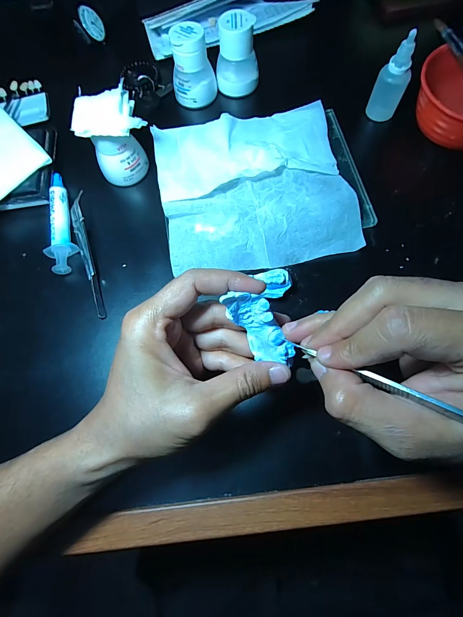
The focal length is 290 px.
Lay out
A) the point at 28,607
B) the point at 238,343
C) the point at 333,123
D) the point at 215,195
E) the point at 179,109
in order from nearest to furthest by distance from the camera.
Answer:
the point at 238,343 → the point at 215,195 → the point at 333,123 → the point at 179,109 → the point at 28,607

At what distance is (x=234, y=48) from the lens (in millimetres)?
310

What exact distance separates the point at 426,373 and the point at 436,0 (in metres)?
0.496

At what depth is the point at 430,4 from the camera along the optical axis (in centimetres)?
36.6

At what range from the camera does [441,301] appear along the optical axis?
0.454 ft

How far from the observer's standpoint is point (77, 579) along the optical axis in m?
1.023

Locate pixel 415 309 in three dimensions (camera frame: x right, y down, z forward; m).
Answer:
(0.079, 0.000, 0.126)

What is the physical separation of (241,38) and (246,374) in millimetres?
342

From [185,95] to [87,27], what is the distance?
0.564ft

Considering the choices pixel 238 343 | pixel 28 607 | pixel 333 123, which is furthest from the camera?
pixel 28 607

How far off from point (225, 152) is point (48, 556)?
1.325 meters

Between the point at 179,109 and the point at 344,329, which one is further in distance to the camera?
the point at 179,109

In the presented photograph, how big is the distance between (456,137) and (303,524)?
1.195ft

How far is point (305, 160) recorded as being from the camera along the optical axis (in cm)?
29.6

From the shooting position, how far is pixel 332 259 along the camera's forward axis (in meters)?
0.280

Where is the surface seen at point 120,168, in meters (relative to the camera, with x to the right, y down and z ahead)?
(-0.112, -0.142, 0.298)

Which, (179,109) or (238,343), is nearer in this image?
(238,343)

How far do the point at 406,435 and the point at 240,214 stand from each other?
0.219 meters

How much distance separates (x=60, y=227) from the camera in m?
0.287

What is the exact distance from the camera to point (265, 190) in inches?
11.45

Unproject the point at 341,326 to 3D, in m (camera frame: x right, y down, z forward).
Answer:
(0.059, 0.009, 0.157)

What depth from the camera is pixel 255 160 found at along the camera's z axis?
0.293m

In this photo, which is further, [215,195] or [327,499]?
[215,195]
